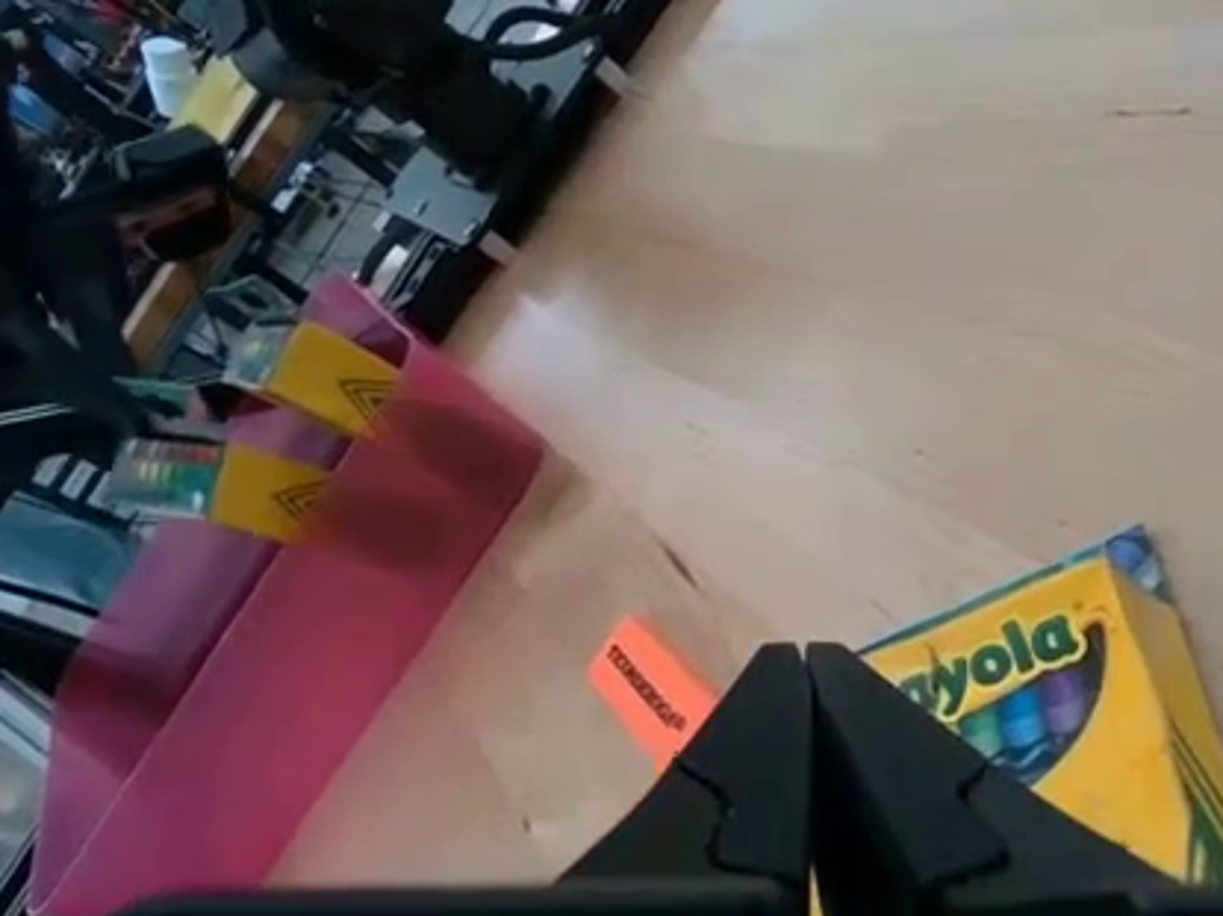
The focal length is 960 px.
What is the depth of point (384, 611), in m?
0.363
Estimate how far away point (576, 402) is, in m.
0.380
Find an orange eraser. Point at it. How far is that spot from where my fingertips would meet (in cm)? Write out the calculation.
Where the fingertips would meet: at (814, 689), depth ≈ 10.9 cm
Orange eraser: at (649, 687), depth ≈ 25.6 cm
Ahead = object depth - fingertip depth = 25.6 - 10.9 = 14.7 cm
Right of the fingertips ≈ -3.0 cm
Down from the fingertips ≈ 2.5 cm
Total distance = sqrt(ahead^2 + right^2 + down^2) = sqrt(14.7^2 + (-3.0)^2 + 2.5^2) = 15.2 cm
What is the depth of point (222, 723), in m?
0.345
